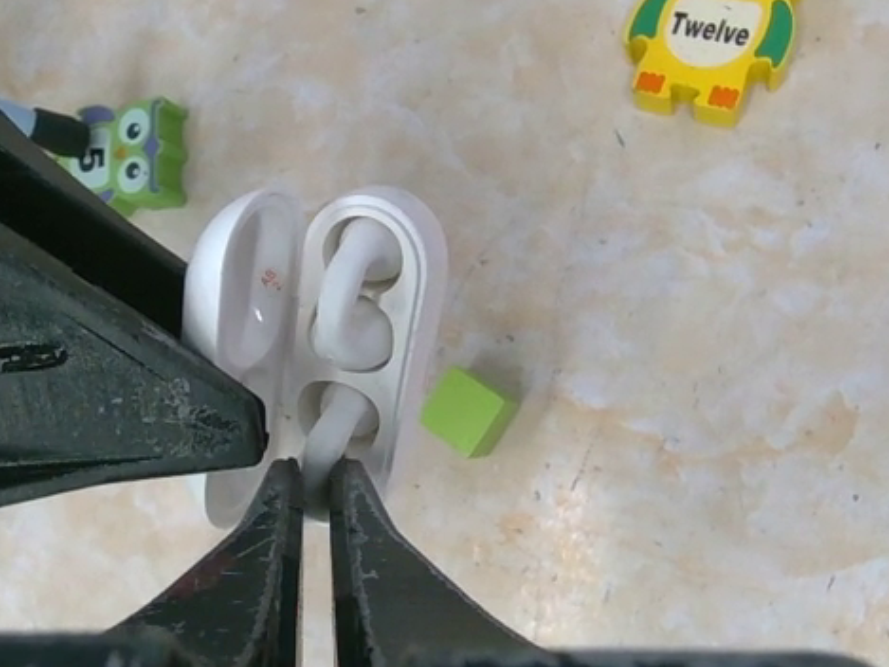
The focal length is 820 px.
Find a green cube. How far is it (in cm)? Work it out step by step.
Location: (471, 414)
Edges: (447, 443), (486, 382)
Apparent span = sqrt((486 - 447)^2 + (443 - 382)^2) = 72 px
True span: about 2.6 cm
Distance from the camera = focal length * true span / apparent span = 820 * 2.6 / 72 = 29.6 cm
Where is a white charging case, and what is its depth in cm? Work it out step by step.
Location: (253, 283)
Edges: (207, 359), (429, 355)
Apparent span = sqrt((429 - 207)^2 + (359 - 355)^2) = 222 px
True span: about 4.0 cm
Distance from the camera = focal length * true span / apparent span = 820 * 4.0 / 222 = 14.8 cm
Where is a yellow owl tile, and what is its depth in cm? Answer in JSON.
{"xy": [709, 35], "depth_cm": 27.9}
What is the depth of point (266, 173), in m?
0.371
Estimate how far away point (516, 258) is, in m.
0.320
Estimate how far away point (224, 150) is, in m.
0.382
